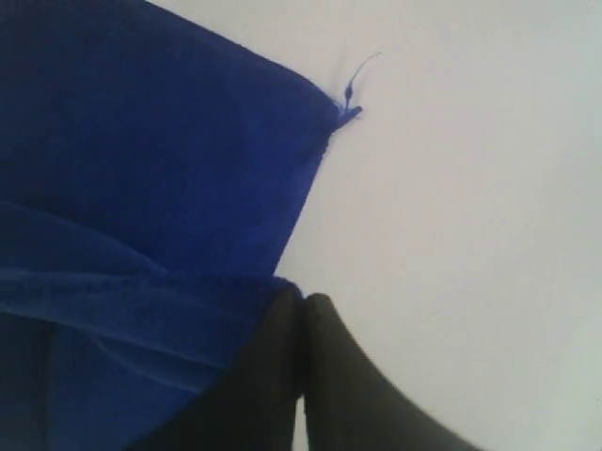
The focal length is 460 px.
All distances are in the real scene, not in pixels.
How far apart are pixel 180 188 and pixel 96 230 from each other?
0.060 metres

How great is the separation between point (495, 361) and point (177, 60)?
30.0cm

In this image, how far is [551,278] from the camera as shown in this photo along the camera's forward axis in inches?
13.04

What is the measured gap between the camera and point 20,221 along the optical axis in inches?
11.64

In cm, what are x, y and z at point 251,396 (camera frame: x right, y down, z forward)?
(-0.7, 2.9, 7.1)

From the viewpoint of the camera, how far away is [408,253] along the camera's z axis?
323 mm

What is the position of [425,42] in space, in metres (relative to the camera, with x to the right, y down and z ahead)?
(0.086, -0.112, 0.321)

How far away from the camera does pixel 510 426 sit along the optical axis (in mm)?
330

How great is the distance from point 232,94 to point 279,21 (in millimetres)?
59

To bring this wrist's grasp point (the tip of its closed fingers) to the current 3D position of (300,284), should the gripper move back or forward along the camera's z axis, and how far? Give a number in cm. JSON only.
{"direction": "forward", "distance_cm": 19.7}

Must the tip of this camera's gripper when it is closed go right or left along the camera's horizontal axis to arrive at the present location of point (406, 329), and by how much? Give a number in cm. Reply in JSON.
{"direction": "right", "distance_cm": 7.5}

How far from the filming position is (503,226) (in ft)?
1.076

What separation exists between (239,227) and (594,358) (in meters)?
0.270

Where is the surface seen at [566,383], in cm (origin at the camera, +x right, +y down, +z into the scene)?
(19.0, 12.8, 33.3)

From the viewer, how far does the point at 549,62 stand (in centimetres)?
32.8

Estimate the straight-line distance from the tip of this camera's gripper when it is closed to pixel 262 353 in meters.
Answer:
0.036

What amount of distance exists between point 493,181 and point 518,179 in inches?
0.72

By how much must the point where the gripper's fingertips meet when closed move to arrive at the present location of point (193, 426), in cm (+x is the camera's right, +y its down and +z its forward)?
(-1.4, -0.2, -5.7)

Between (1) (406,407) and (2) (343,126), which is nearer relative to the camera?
(1) (406,407)

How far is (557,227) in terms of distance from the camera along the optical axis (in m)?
0.331

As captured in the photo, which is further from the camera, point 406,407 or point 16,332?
point 16,332

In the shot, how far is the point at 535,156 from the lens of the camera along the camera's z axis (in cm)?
32.9

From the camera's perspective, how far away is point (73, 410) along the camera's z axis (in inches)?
11.76

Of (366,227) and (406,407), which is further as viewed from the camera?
(366,227)

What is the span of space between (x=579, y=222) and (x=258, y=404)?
0.334 meters
